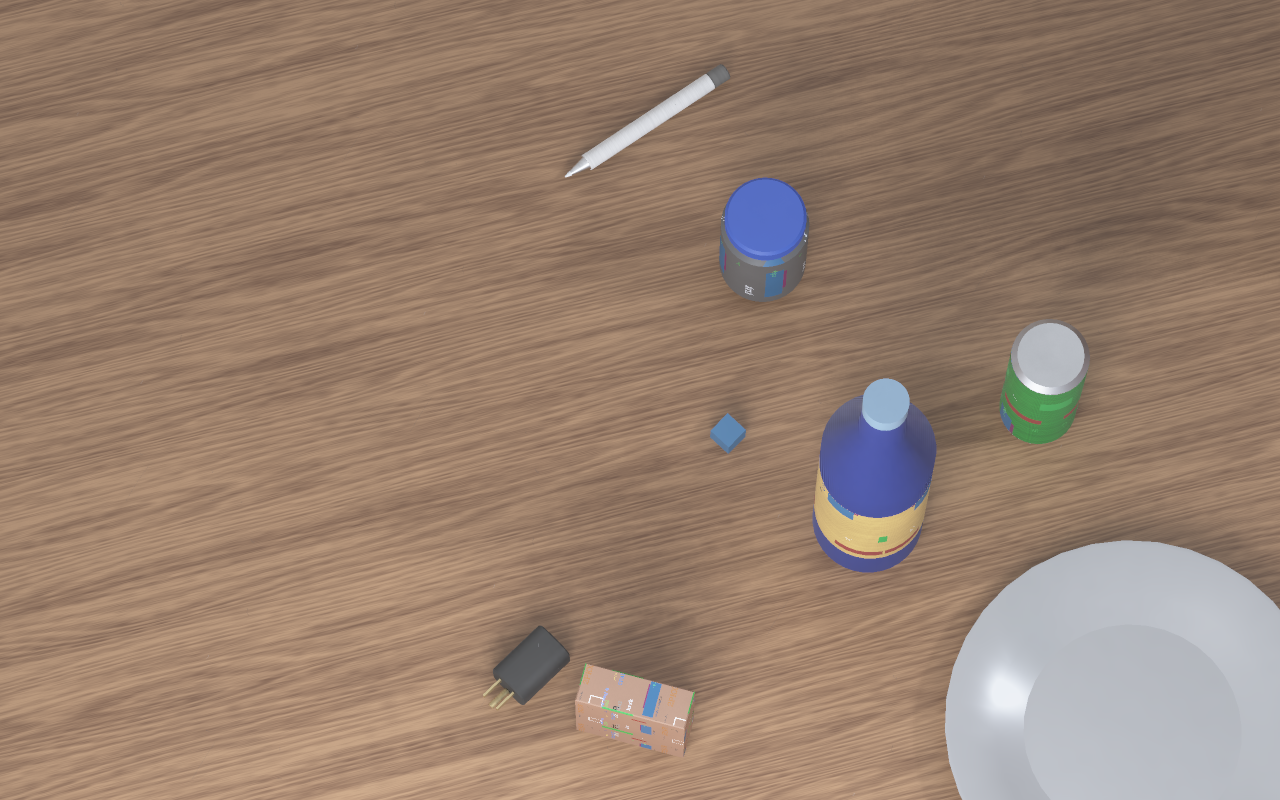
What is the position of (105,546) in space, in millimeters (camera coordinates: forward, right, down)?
(3892, -368, 101)

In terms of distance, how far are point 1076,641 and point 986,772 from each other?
0.374 ft

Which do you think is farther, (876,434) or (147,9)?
(147,9)

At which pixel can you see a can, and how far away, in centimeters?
(1044,381), 378.5 centimeters

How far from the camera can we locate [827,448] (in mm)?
3709

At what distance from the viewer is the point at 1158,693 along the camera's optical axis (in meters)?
3.860

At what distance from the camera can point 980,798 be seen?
382.5 cm

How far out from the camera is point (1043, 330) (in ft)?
12.450

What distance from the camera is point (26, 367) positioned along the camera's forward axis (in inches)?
154.58

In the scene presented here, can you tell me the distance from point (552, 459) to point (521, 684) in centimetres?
17.0

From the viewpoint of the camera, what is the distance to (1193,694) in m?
3.860

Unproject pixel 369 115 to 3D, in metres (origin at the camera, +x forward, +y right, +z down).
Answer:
(3.977, -0.190, -0.200)

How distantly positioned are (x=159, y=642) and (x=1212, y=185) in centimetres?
80.1

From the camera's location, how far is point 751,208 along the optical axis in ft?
12.611

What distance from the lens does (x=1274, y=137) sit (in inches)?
156.41

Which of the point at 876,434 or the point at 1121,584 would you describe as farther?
the point at 1121,584

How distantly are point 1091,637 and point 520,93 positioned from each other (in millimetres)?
557

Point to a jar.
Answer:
(763, 240)
